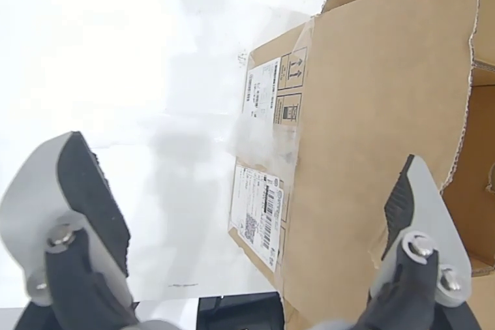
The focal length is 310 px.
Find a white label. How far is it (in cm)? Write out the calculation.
Location: (261, 83)
Endpoints: (257, 118), (264, 63)
Apparent size = √((264 − 257)² + (118 − 63)²) = 55 px
Actual size ≈ 6.1 cm
Distance = focal length × actual size / apparent size = 310 × 6.1 / 55 = 34.4 cm
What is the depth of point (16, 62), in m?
0.312
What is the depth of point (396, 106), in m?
0.171
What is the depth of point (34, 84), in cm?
32.0
